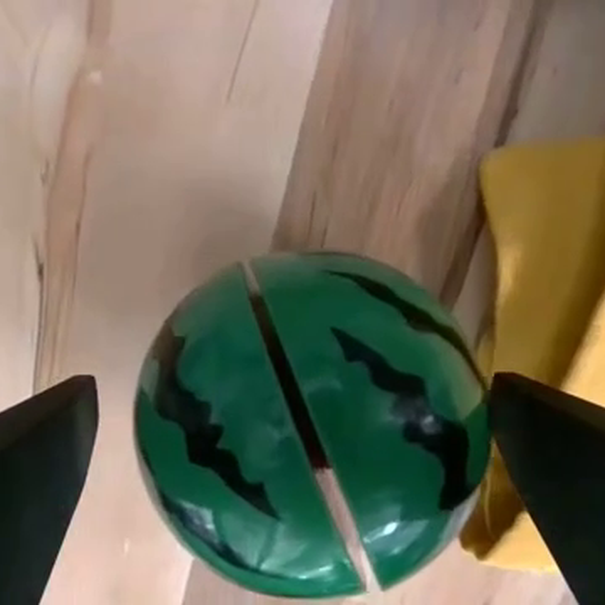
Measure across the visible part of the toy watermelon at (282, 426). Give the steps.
True size ~ 5.5 cm
Edges: (135, 426), (486, 426)
Apparent size = 486 - 135 = 351 px
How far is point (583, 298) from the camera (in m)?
0.11
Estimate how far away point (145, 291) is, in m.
0.12
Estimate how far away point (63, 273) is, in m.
0.12
